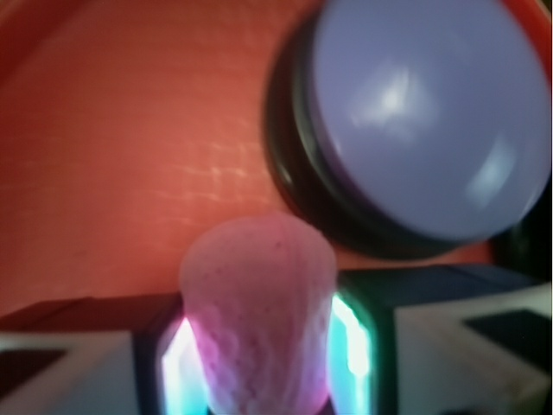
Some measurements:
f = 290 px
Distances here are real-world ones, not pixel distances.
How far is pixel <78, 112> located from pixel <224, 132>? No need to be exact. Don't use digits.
five centimetres
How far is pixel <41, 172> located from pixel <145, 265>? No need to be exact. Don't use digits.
five centimetres
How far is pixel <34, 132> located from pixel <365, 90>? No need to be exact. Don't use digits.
ten centimetres
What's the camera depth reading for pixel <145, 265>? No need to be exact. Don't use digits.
nine centimetres
